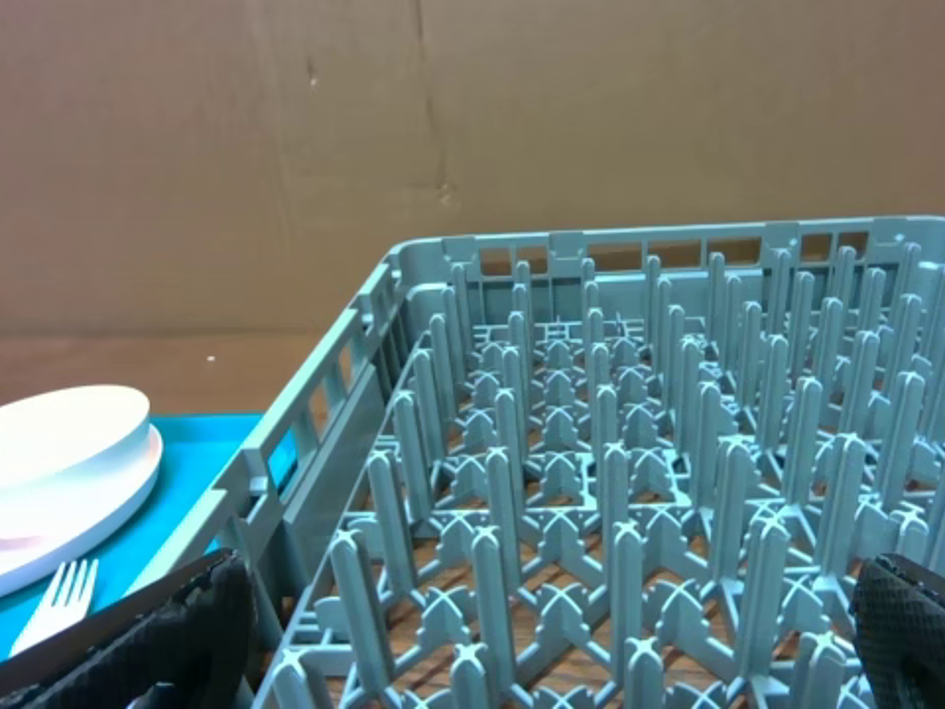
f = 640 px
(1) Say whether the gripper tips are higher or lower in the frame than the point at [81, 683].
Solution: higher
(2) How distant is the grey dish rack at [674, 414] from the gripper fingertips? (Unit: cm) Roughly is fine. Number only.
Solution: 36
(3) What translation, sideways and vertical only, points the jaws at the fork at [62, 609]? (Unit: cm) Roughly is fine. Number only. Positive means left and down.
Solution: (25, 18)
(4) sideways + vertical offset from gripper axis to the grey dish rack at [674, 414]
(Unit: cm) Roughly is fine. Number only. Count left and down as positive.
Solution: (-8, 15)
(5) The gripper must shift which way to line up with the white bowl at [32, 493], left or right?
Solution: left
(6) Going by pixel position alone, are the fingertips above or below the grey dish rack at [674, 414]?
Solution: below
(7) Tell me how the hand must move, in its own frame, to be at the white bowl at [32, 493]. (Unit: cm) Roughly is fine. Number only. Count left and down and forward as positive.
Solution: (29, 14, 21)
